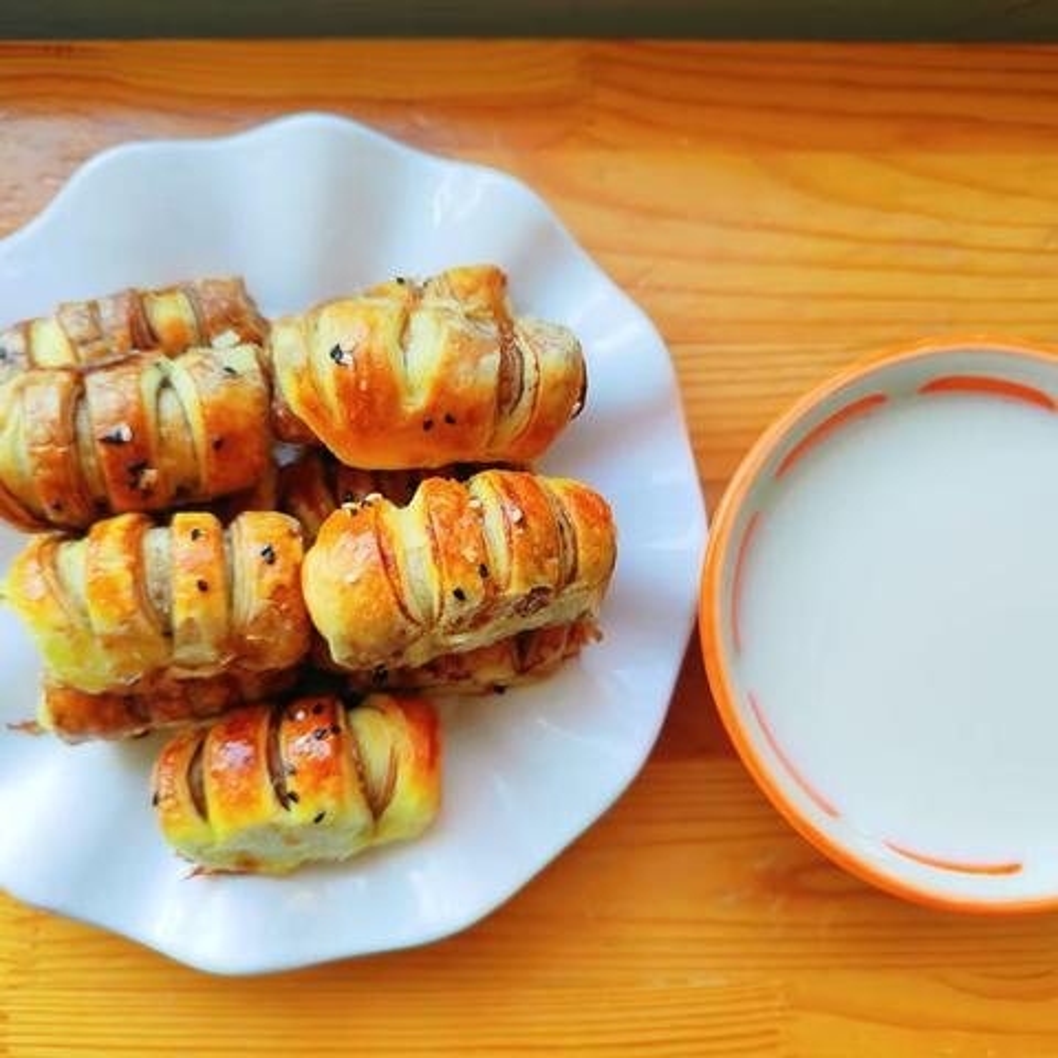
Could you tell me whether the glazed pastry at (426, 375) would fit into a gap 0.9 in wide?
no
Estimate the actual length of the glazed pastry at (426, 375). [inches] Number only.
3
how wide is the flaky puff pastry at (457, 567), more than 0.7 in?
yes
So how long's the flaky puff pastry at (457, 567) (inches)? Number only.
3
